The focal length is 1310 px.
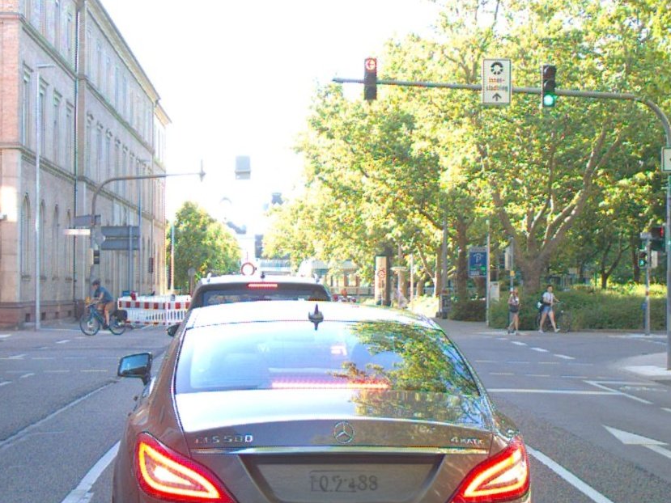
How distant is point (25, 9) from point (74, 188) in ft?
39.5

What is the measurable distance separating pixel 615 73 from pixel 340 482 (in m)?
43.2

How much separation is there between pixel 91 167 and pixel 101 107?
4213 millimetres

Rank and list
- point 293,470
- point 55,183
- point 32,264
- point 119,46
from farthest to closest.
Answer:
1. point 119,46
2. point 55,183
3. point 32,264
4. point 293,470

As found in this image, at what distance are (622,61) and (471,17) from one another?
7.92 m

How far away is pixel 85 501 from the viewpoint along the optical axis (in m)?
9.39

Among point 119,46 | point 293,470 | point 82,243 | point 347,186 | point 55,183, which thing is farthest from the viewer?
point 347,186

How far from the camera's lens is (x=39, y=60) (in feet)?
158

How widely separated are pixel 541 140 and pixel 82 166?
20.6 meters

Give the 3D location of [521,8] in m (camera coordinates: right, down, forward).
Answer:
(7.31, -9.13, 51.85)

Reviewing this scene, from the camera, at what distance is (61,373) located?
77.7 ft

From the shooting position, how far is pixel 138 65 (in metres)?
73.8

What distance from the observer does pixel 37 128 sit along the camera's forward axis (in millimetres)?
44466

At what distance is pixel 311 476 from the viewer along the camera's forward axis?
513 cm

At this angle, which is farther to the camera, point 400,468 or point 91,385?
point 91,385

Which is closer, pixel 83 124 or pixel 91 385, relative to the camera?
pixel 91 385

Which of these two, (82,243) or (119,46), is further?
(119,46)

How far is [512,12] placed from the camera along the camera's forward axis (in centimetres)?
5245

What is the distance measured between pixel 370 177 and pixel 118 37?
14.7 m

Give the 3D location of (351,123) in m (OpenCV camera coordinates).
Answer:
(0.87, -6.58, 70.79)

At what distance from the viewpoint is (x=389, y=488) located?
507 centimetres

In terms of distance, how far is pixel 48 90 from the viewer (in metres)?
49.9

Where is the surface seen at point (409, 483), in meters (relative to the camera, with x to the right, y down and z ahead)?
(0.29, 0.87, 5.13)
